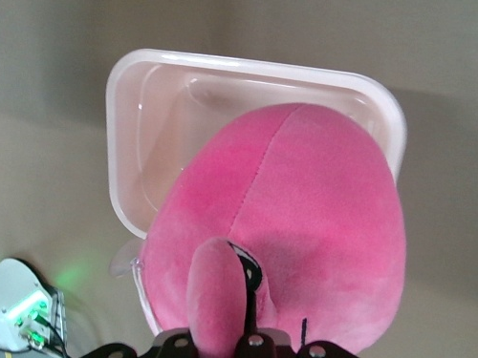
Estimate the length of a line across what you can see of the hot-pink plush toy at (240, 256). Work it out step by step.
Real size ≈ 13.5 cm
Edge pixels: (145, 294), (396, 195)
Apparent size = √((396 - 145)² + (294 - 195)²) = 270 px
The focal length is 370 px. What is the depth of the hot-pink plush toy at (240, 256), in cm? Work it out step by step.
Distance from the camera = focal length · real size / apparent size = 370 · 13.5 / 270 = 18.5 cm
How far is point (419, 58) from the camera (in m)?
0.433
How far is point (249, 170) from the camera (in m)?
0.183
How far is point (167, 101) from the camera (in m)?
0.517
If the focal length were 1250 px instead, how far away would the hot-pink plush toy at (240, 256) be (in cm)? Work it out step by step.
Distance from the camera = focal length · real size / apparent size = 1250 · 13.5 / 270 = 62.5 cm
